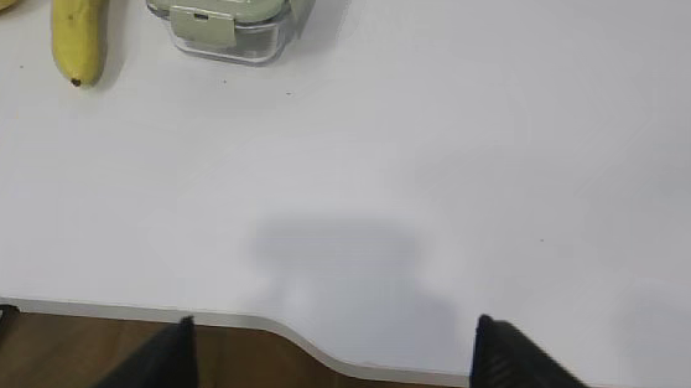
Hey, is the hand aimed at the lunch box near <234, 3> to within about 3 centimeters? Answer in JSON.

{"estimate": false}

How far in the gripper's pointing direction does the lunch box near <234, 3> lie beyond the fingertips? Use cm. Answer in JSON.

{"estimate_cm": 34.1}

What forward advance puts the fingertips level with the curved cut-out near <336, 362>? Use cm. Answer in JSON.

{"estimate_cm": 17.9}

